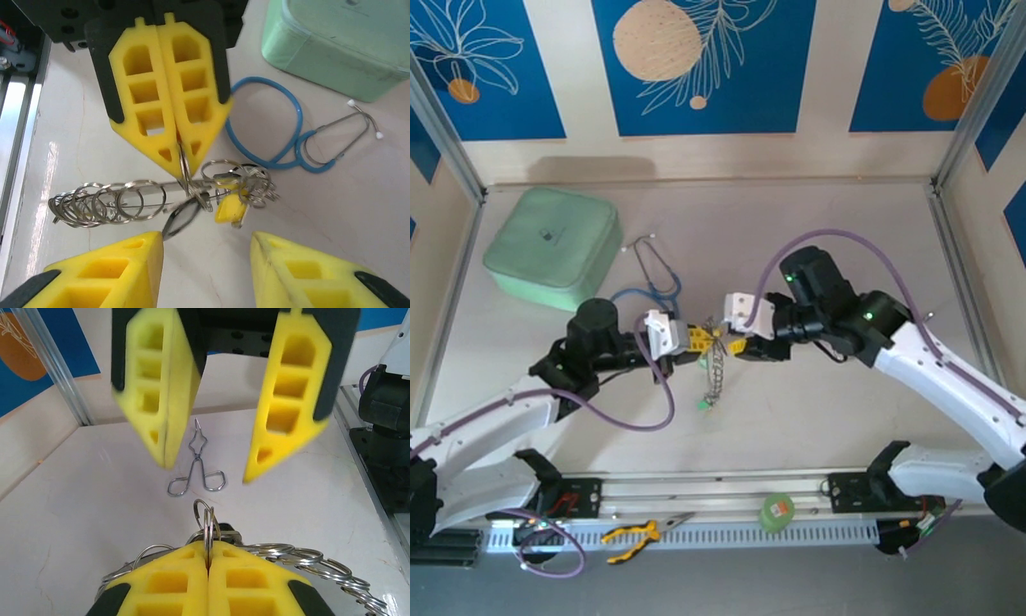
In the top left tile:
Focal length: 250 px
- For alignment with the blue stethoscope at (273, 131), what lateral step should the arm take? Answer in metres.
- right by 0.106 m
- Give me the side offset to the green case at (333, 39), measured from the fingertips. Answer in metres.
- right by 0.195 m
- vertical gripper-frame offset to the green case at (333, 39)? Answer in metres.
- up by 0.058 m
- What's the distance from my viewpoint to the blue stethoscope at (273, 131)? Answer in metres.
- approx. 0.399 m
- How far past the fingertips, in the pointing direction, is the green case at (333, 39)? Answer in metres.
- approx. 0.356 m
